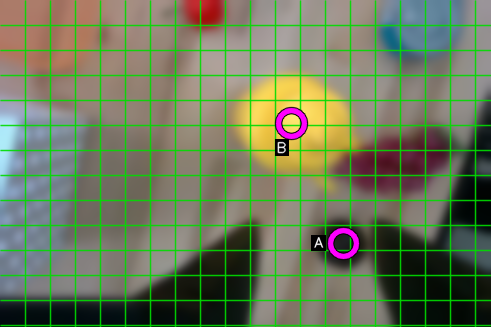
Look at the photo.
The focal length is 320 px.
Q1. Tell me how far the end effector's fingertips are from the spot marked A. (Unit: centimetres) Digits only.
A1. 25.5

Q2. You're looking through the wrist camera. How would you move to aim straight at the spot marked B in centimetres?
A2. 0.9 to the left / 2.2 up

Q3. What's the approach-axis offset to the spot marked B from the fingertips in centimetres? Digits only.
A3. 8.0

